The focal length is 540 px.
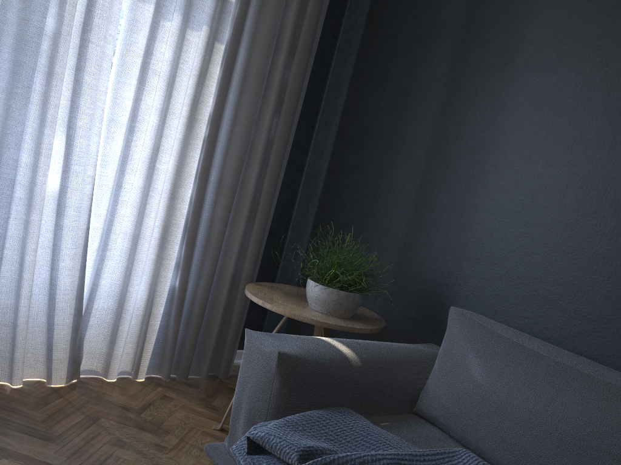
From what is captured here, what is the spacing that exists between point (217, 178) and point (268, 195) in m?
0.28

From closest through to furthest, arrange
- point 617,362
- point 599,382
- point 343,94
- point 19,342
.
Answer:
1. point 599,382
2. point 617,362
3. point 19,342
4. point 343,94

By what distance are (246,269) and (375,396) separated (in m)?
1.19

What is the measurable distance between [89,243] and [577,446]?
1.92 m

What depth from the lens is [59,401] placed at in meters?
2.12

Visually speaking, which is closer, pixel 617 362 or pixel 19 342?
pixel 617 362

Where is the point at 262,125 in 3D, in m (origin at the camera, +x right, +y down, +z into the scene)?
(-0.23, -0.56, 2.60)

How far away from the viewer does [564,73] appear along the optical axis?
1.93m

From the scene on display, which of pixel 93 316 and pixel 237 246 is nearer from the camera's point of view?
pixel 93 316

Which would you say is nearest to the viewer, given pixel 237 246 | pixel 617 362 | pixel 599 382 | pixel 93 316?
pixel 599 382

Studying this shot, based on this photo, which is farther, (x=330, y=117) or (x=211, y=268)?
(x=330, y=117)

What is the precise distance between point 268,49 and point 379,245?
105 centimetres

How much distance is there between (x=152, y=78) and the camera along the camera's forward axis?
87.7 inches

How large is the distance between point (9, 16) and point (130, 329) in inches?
53.2

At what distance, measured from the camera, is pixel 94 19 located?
6.70ft

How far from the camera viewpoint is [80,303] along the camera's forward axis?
228 cm

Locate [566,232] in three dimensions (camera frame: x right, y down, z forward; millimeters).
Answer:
(875, -30, 1837)

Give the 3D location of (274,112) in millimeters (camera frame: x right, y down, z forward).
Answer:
(-174, -619, 2593)

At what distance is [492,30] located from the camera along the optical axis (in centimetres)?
220

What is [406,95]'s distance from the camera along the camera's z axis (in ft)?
8.28

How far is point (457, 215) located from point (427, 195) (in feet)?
0.62

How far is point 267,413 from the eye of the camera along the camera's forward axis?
1.53 m

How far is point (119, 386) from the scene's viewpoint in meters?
2.39
